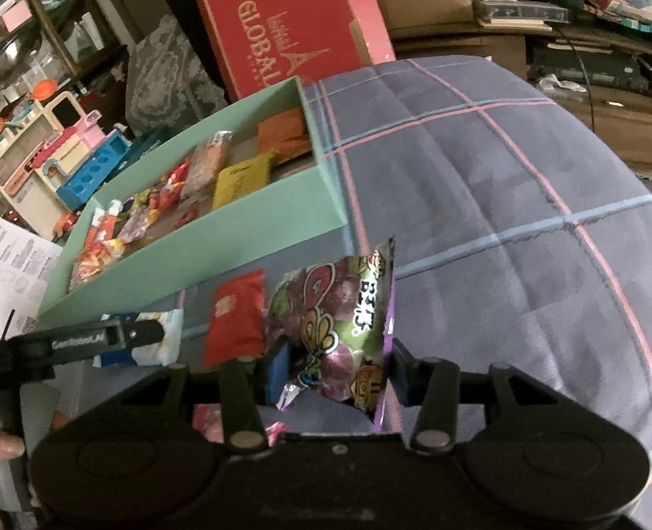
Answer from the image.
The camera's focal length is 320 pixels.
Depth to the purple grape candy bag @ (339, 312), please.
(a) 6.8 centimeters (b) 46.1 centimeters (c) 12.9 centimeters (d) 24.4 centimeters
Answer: (c)
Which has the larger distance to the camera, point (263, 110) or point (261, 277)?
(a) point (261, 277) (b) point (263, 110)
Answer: (b)
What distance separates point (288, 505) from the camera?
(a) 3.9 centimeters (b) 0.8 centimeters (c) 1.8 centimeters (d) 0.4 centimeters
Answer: (a)
